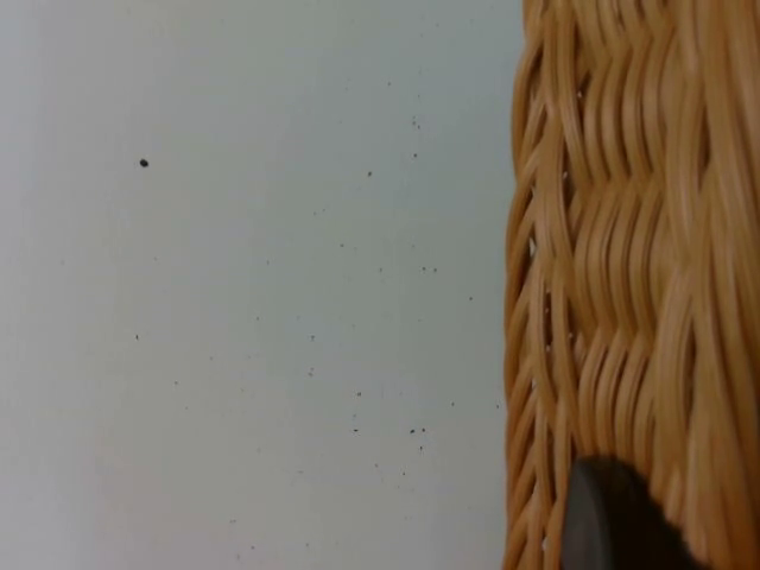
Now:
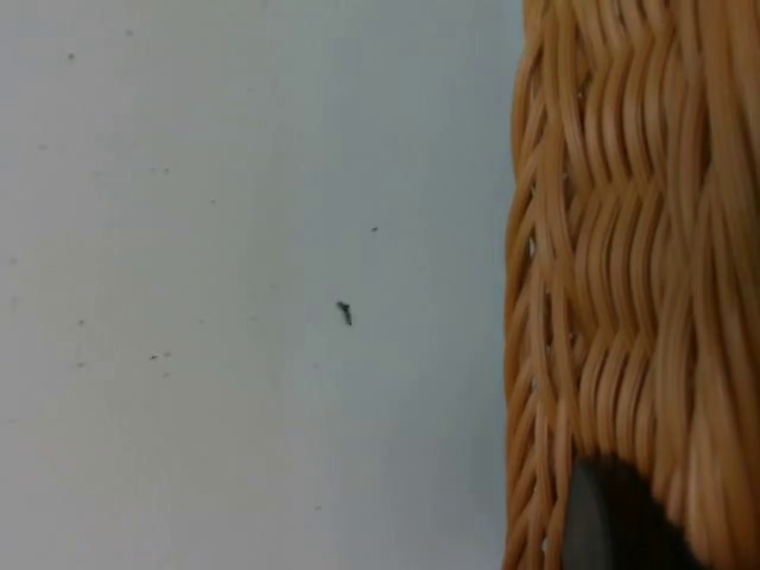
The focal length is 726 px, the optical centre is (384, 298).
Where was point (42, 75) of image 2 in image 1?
[343, 188]
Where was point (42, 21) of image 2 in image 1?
[347, 144]
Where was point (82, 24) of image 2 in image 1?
[378, 147]
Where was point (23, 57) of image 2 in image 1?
[330, 173]
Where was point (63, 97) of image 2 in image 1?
[357, 207]
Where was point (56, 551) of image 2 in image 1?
out of view
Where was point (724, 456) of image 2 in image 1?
on the gripper
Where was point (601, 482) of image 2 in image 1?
on the gripper
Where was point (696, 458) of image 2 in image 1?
on the gripper
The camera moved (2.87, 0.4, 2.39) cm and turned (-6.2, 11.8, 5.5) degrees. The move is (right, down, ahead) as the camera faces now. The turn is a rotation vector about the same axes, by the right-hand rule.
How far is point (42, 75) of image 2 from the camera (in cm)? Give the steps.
In image 1: (343, 188)
Lens distortion: small
Without the rotation = (343, 188) rotated by (6.2, -11.8, -5.5) degrees = (171, 113)
Disparity in x = 171 - 42 = 129 px
Pixels from centre = 171 - 384 = -213 px
Depth = (focal length · move right - pixels from centre · move ahead) / disparity = (726 · 2.87 - (-213) · 2.39) / 129 = (2083.62 - (-509.07)) / 129 = 2592.69 / 129 = 20.1 cm
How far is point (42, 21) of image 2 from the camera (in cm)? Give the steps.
In image 1: (347, 144)
Lens distortion: small
Without the rotation = (347, 144) rotated by (6.2, -11.8, -5.5) degrees = (170, 64)
Disparity in x = 170 - 42 = 128 px
Pixels from centre = 170 - 384 = -214 px
Depth = (focal length · move right - pixels from centre · move ahead) / disparity = (726 · 2.87 - (-214) · 2.39) / 128 = (2083.62 - (-511.46)) / 128 = 2595.08 / 128 = 20.3 cm
